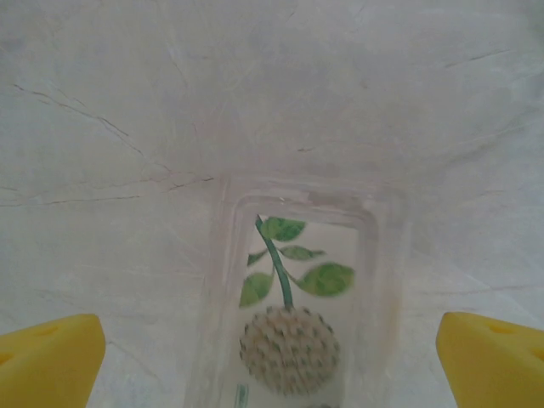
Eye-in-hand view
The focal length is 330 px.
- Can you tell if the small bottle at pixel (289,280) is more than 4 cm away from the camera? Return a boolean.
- true
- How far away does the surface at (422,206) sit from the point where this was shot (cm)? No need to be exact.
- It's 13 cm away.
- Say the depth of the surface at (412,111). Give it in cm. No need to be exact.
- Depth: 13 cm.
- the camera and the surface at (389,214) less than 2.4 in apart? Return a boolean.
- false
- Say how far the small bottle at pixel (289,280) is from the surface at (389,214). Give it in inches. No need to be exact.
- Just about 3 in.
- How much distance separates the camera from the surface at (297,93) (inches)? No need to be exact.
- 6 in, roughly.
